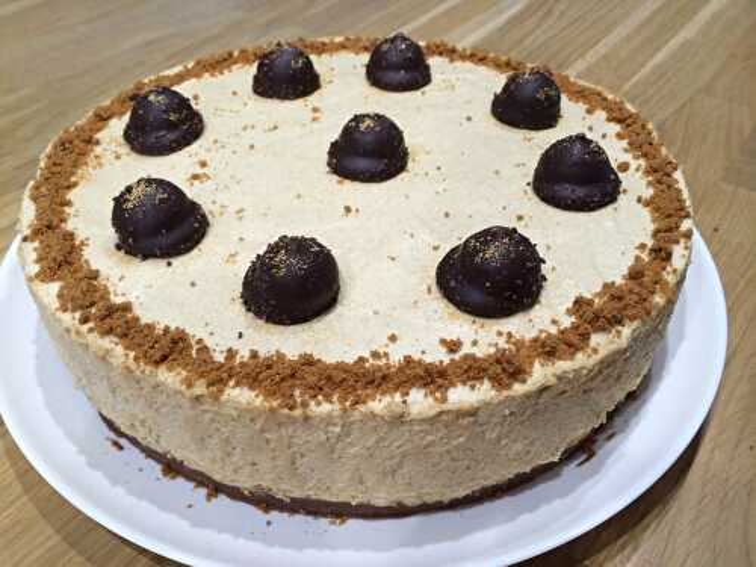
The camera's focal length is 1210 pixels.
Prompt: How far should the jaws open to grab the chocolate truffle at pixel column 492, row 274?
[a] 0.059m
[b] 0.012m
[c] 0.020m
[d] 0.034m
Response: d

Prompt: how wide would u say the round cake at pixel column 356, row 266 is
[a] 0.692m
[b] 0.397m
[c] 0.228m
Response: c

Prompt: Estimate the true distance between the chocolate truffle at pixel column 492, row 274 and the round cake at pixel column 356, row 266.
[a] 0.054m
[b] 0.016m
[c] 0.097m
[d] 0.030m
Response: a

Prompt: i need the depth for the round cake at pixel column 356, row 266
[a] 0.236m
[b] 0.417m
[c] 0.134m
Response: b

